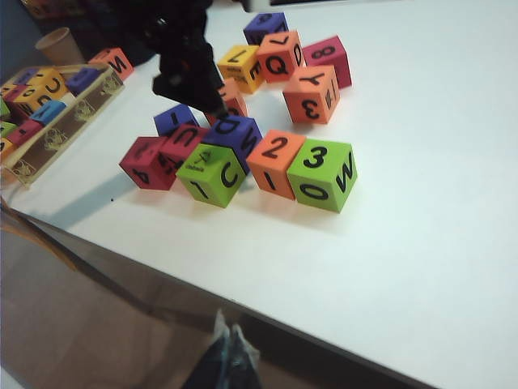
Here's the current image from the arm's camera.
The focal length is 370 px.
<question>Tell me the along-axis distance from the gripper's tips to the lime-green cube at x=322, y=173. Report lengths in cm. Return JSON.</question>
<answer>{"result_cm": 24.4}</answer>
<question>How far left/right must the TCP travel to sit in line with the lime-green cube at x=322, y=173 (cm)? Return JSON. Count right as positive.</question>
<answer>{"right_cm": 5.9}</answer>
